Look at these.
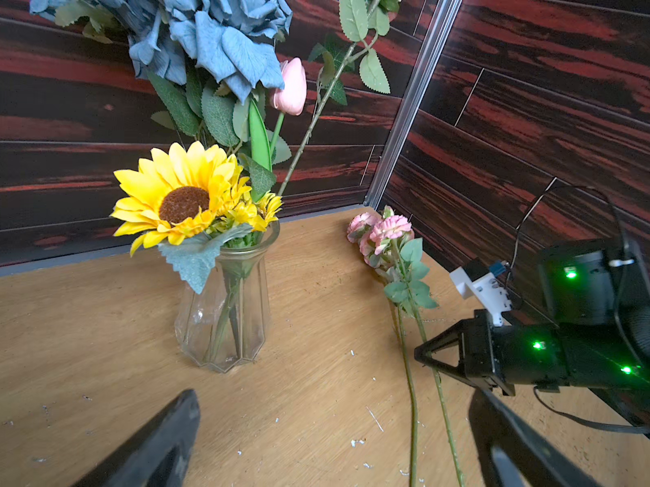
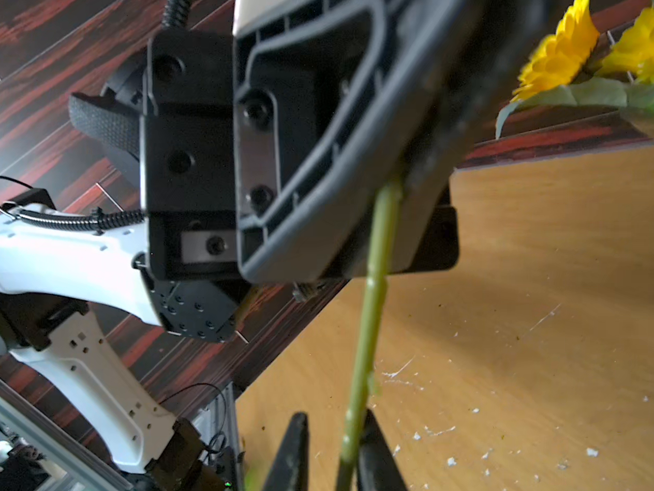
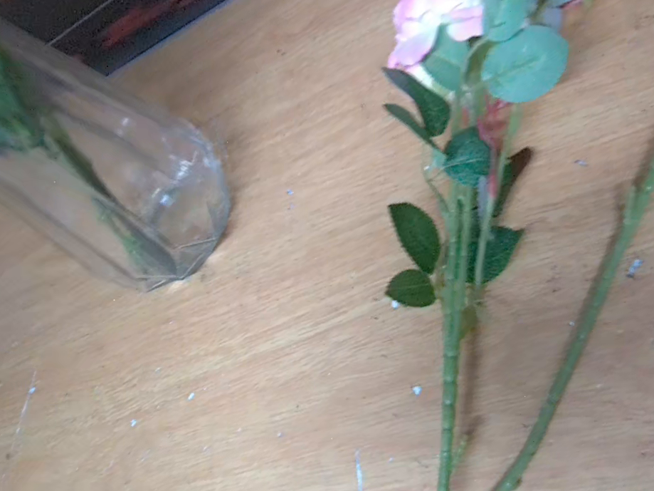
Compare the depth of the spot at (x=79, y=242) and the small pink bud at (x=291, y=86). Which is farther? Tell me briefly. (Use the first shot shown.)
It would be the spot at (x=79, y=242).
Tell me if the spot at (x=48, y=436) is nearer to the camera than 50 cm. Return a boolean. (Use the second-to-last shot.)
False
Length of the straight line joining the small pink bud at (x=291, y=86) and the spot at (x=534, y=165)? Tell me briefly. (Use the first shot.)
approx 50.9 cm
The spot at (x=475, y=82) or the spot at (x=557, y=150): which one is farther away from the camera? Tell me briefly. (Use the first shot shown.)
The spot at (x=475, y=82) is the more distant one.
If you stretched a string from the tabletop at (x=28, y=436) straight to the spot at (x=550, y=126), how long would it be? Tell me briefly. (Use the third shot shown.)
That's roughly 39.7 cm.
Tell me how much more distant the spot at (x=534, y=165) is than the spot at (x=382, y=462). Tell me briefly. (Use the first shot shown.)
It's 21.3 cm deeper.
